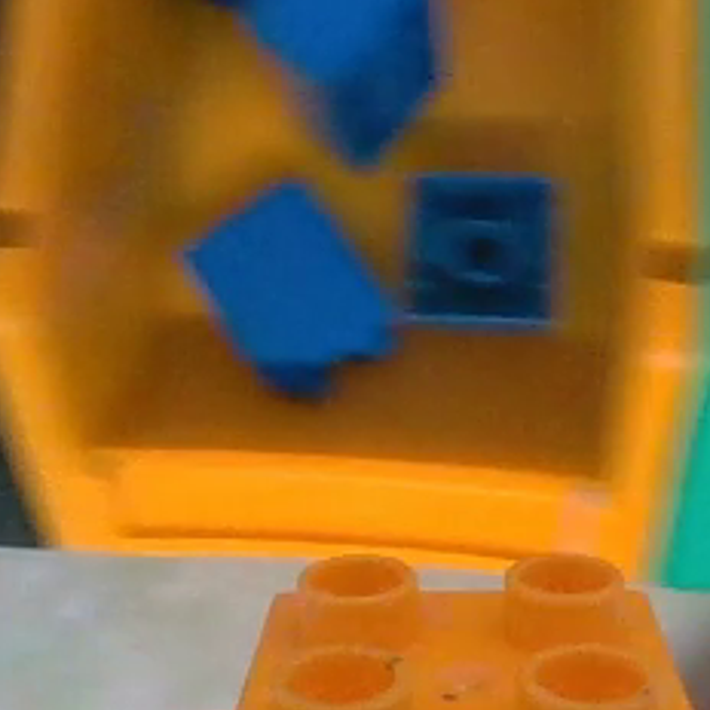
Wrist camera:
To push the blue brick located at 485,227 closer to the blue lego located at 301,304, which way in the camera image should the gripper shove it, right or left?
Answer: left
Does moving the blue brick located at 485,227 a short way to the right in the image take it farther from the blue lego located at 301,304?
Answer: yes
